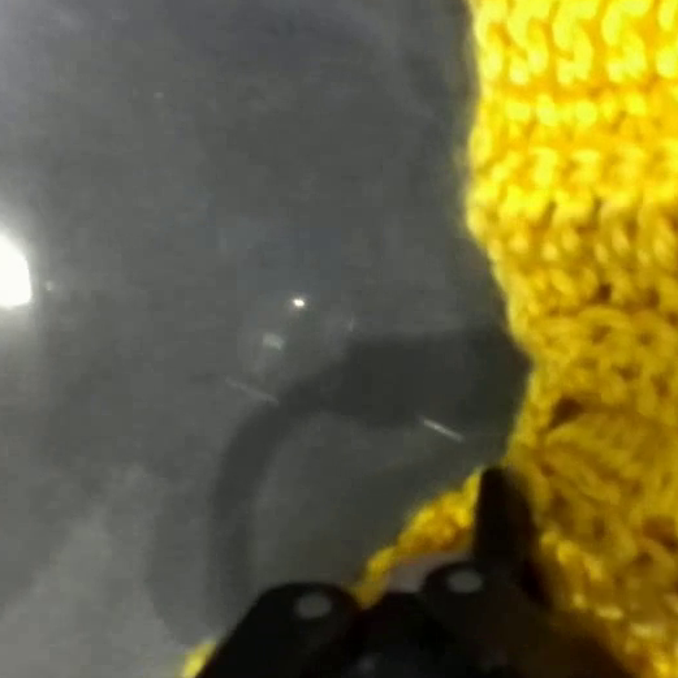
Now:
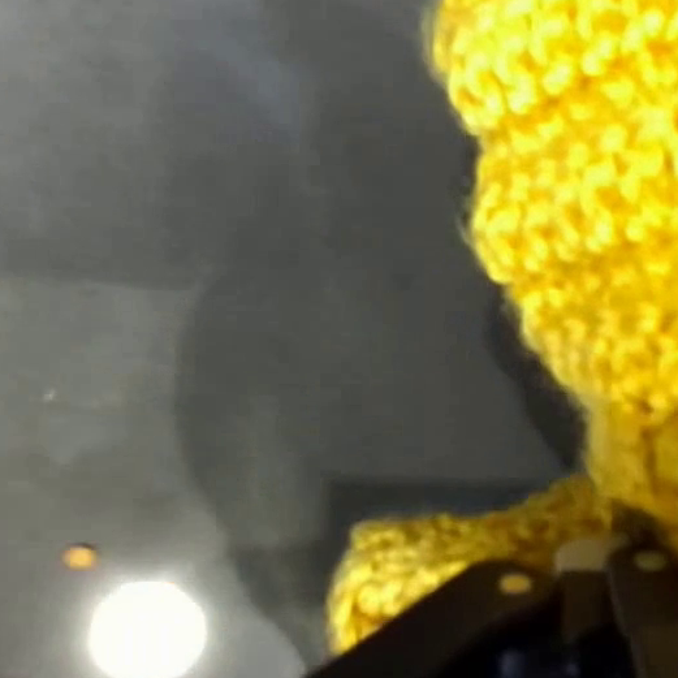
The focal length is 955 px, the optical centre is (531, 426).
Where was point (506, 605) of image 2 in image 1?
on the gripper
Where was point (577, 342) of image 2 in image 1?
moved
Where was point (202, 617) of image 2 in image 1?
out of view
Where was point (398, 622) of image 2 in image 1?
on the gripper
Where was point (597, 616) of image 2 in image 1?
on the gripper
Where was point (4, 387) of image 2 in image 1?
out of view
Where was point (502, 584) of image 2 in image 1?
on the gripper
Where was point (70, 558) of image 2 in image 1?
out of view
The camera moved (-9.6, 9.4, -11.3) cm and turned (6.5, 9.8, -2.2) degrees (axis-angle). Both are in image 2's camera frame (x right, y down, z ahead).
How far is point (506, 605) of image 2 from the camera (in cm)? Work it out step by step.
In image 1: it moves with the camera, so can't triangulate
Estimated depth ≈ 11.5 cm
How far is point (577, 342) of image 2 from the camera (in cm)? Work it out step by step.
In image 1: it moved, so can't triangulate
Estimated depth ≈ 13.8 cm
